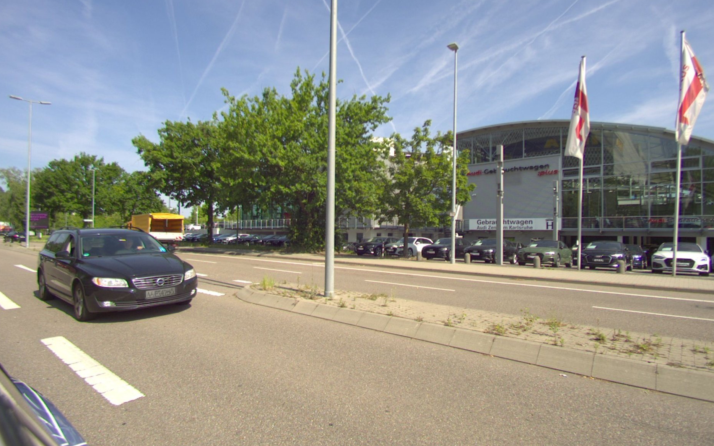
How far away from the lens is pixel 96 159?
6481 cm

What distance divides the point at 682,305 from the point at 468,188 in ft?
46.6

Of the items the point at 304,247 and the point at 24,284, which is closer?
the point at 24,284

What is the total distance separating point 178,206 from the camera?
37.0m

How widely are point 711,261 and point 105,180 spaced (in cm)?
7076

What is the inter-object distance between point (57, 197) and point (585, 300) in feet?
224

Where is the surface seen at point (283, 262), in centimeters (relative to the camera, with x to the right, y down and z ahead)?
(-395, 205, 2042)

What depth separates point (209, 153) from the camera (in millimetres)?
31558

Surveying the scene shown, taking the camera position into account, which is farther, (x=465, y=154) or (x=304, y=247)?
(x=304, y=247)

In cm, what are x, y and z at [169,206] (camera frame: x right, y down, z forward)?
(-2291, -189, 4624)

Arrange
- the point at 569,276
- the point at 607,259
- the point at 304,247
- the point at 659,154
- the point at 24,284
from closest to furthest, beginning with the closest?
the point at 24,284 < the point at 569,276 < the point at 607,259 < the point at 304,247 < the point at 659,154

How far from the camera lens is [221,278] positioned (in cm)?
1124

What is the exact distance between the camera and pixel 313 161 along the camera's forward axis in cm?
2333

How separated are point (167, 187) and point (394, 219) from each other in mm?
25190

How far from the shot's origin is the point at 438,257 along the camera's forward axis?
72.8ft

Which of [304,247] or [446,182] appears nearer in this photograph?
[446,182]

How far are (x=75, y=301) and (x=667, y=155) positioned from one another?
1720 inches

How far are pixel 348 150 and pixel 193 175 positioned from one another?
15.2 metres

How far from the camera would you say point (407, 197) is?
20.8 meters

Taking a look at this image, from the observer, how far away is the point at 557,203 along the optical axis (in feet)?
91.1

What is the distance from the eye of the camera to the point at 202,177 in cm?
3255

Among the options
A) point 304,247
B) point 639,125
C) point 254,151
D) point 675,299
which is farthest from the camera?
point 639,125

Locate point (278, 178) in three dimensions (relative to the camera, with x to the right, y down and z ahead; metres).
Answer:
(-5.89, -3.28, 28.65)
